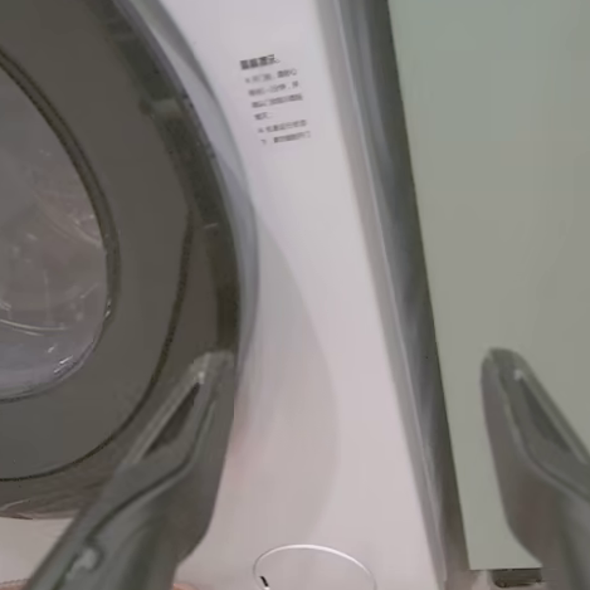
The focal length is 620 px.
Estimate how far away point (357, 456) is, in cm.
48.3
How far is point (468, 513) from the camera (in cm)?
52.1
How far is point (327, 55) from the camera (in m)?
0.333
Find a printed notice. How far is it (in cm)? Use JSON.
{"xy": [279, 122], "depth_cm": 35.1}
